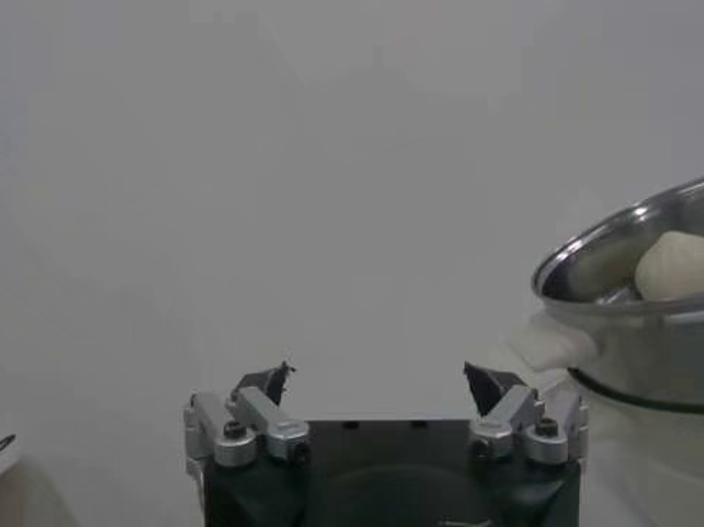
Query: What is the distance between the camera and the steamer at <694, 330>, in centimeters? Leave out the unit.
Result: 25.8
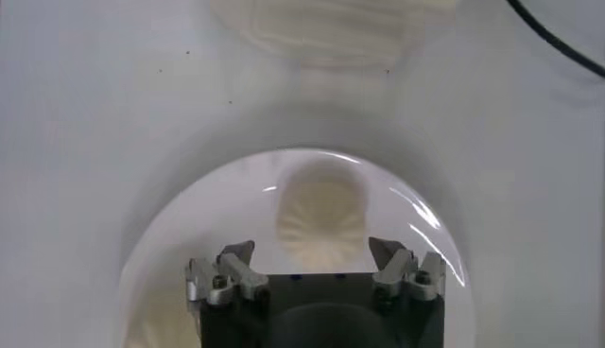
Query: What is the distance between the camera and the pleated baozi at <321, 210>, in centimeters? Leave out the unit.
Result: 27.8
